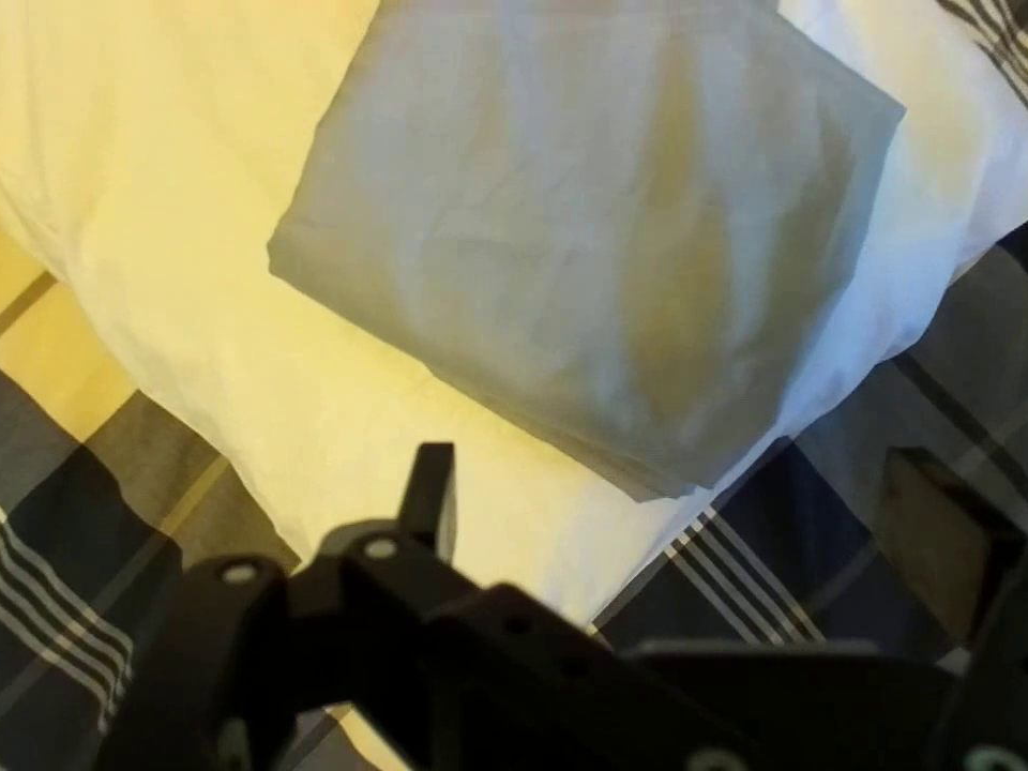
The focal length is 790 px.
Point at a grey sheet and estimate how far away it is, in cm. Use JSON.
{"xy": [577, 215], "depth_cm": 30.3}
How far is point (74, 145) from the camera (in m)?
0.381
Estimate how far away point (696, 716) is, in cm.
7.4
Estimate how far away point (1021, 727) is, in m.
0.072
